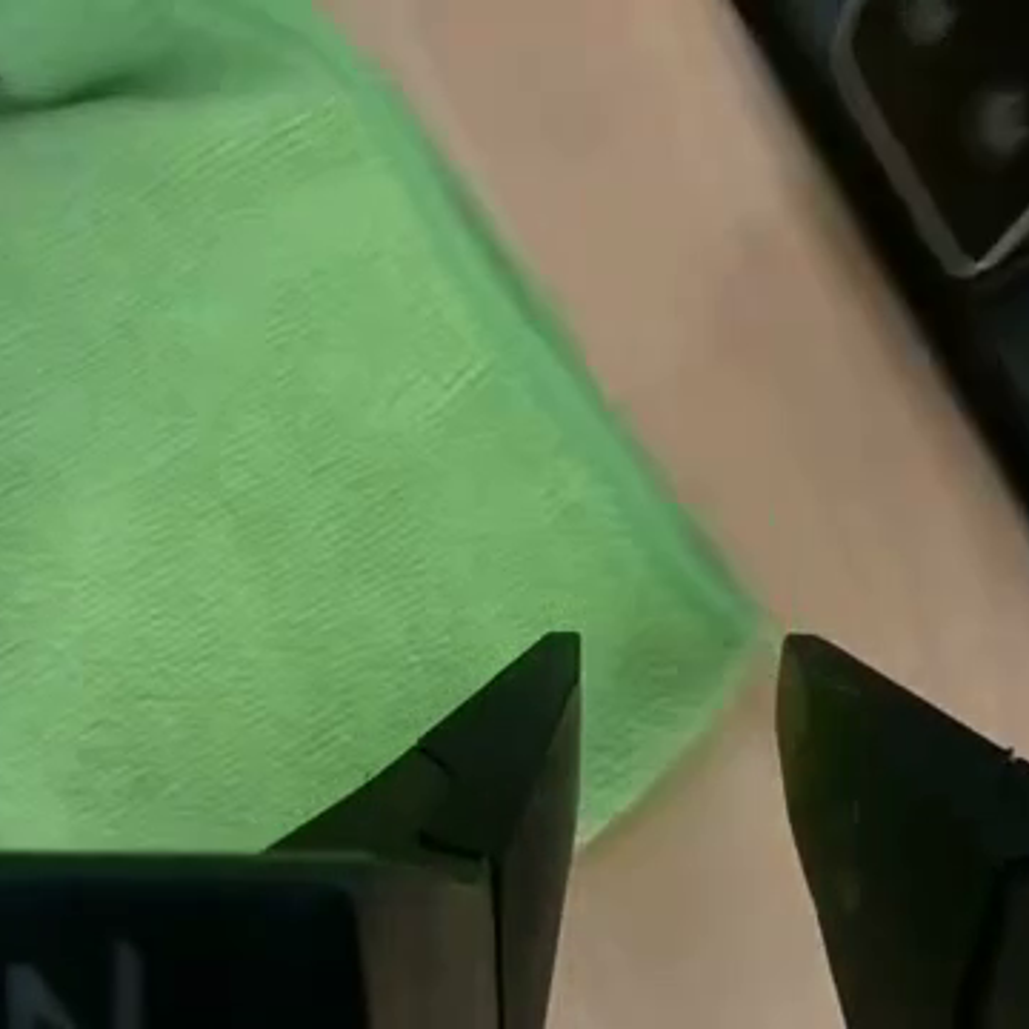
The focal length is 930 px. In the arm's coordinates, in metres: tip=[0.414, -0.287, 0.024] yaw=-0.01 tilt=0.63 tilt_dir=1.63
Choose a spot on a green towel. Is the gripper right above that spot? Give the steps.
Green towel: at (158, 470)
Going straight down, the gripper lands at: (674, 703)
Offset right in the picture ≈ -0.076 m
Offset up in the picture ≈ 0.034 m
Picture right, in the arm's axes = (cos(yaw), sin(yaw)) = (cos(-0.01), sin(-0.01)) = (1.000, -0.010)
Picture up, in the arm's axes = (-sin(yaw), cos(yaw)) = (0.010, 1.000)
Move = offset right × picture right + offset up × picture up = -0.076 × (1.000, -0.010) + 0.034 × (0.010, 1.000) = (-0.076, 0.035) m
New position = tip + move = (0.414, -0.287) + (-0.076, 0.035) = (0.338, -0.252) m
Distance to move = √((-0.076)² + 0.035²) = 0.084 m
Lined up (within 0.02 m)? 0.084 ≥ 0.02, so no
